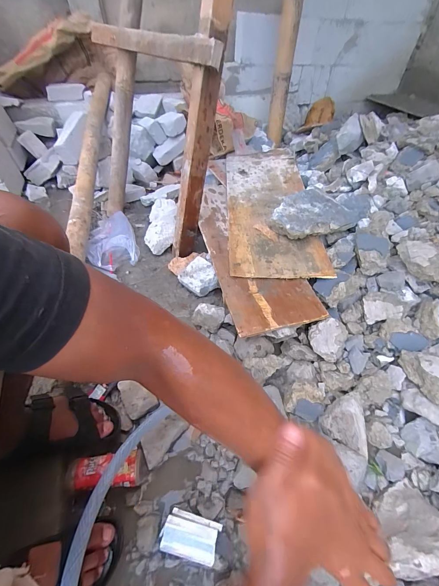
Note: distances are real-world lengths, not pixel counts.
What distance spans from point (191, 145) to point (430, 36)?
7.318ft

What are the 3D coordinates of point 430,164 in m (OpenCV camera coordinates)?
(0.747, -0.455, 0.899)

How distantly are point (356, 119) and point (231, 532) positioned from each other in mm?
1434

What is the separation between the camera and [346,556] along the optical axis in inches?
10.58

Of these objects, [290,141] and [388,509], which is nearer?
[388,509]

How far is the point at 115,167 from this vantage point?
41.38 inches

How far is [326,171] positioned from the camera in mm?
1203

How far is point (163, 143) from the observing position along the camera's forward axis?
1.402 m

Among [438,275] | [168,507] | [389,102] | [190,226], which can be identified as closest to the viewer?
[168,507]

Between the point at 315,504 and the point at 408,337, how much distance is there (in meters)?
0.557

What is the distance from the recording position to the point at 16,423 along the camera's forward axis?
0.487 meters

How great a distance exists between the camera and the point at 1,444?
47.7 cm

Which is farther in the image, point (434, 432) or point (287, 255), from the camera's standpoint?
point (287, 255)

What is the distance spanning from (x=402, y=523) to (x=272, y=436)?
0.395 meters

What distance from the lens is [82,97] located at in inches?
59.83

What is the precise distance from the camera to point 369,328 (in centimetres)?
70.2

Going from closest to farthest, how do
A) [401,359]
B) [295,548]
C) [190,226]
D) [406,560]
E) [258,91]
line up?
[295,548], [406,560], [401,359], [190,226], [258,91]

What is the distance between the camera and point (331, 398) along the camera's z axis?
1.996ft

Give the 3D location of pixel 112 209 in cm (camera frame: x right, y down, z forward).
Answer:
(-45.9, -36.4, 117.6)

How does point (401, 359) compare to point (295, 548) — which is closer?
point (295, 548)

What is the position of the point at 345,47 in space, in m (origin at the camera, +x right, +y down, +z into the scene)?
(0.848, -1.647, 1.708)

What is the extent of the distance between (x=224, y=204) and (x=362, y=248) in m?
0.495

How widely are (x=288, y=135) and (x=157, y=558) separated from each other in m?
1.984
